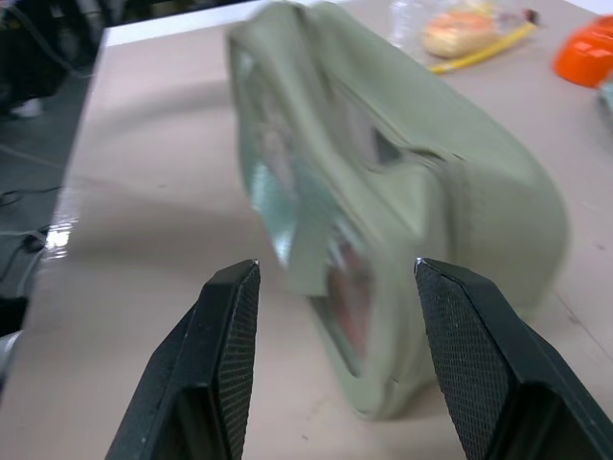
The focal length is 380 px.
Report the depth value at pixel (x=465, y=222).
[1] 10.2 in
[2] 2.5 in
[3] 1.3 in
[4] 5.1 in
[4]
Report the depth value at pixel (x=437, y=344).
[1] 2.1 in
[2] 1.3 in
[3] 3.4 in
[3]
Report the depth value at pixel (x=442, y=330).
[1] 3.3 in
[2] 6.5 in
[1]
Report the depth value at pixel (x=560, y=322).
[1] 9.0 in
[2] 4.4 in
[1]
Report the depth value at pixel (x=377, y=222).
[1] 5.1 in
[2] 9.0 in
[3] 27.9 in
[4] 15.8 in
[1]
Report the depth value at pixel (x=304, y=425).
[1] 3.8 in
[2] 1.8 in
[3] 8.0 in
[3]
